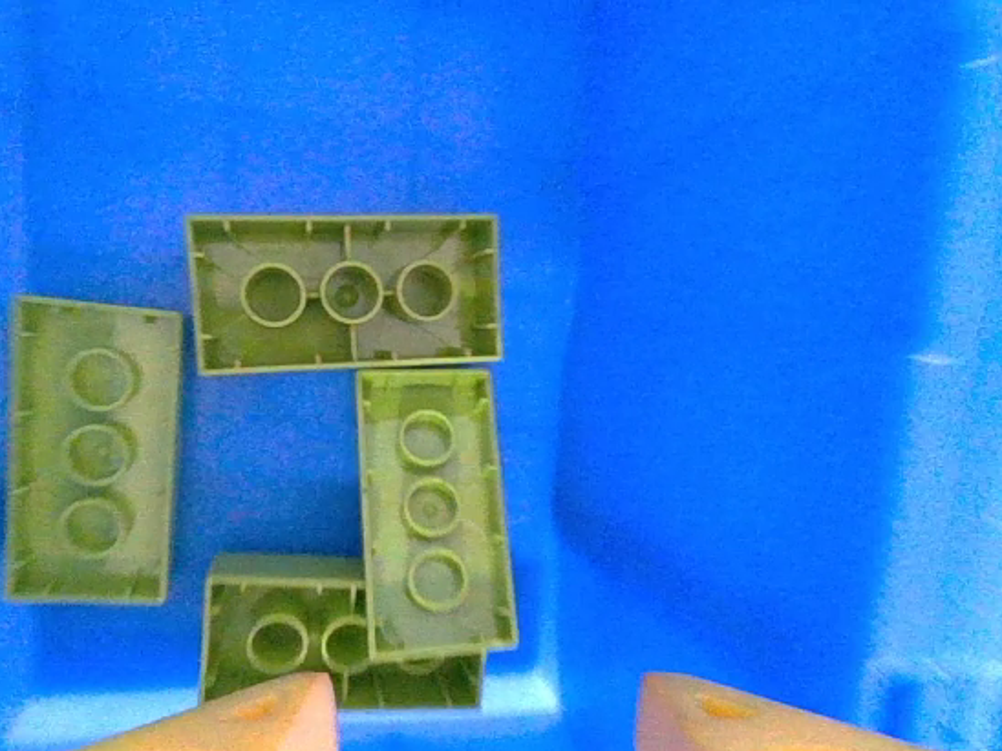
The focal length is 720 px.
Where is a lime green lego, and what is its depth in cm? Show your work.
Location: (94, 366)
Opposite edges: (89, 602), (96, 305)
Apparent size = √((96 − 89)² + (602 − 305)²) = 297 px
Physical size ≈ 6.4 cm
Depth = focal length × physical size ÷ apparent size = 720 × 6.4 ÷ 297 = 15.5 cm
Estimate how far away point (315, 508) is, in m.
0.18
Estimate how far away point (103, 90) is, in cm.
15.1
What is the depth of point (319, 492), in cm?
17.6
